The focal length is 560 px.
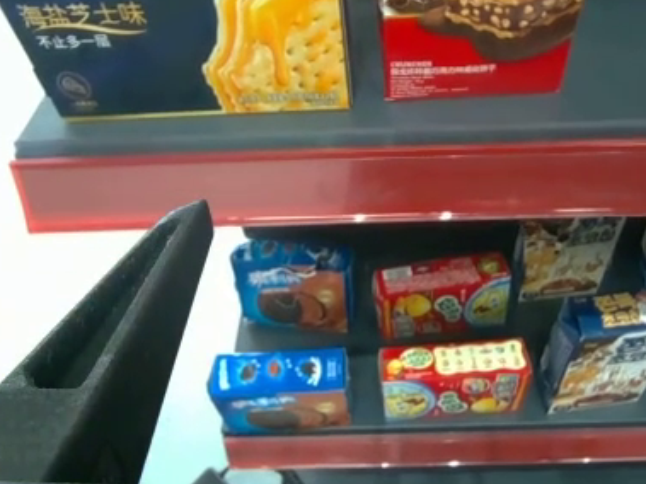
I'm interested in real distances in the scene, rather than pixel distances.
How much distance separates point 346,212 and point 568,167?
4.18 inches

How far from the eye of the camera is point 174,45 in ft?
0.857

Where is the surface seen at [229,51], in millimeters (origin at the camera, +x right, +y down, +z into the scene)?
(-42, -86, 261)

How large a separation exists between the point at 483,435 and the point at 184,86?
43.8 cm

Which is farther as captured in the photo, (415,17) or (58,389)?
(415,17)

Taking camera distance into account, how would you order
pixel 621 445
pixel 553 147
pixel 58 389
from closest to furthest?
pixel 58 389 < pixel 553 147 < pixel 621 445

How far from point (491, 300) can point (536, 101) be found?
0.339 meters

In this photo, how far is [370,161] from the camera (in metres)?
0.259

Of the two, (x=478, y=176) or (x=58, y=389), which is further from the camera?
(x=478, y=176)

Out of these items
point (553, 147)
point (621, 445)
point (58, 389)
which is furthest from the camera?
point (621, 445)

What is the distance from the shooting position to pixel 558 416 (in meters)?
0.531

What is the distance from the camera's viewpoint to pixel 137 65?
271mm

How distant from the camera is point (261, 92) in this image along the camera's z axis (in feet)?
0.903

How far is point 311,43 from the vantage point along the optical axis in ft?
0.834

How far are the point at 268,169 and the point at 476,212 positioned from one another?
0.101 metres

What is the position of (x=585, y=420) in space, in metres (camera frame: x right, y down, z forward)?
(0.261, 0.177, 0.524)

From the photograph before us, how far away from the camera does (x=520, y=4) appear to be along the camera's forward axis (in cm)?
23.9

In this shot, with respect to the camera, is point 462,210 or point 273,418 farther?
point 273,418

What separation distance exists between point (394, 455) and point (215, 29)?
0.461m

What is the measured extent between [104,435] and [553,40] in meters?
0.250

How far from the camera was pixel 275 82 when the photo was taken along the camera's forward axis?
0.270 meters

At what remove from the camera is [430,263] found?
1.914 feet

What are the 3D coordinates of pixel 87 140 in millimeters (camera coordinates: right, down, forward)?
(-111, -48, 281)
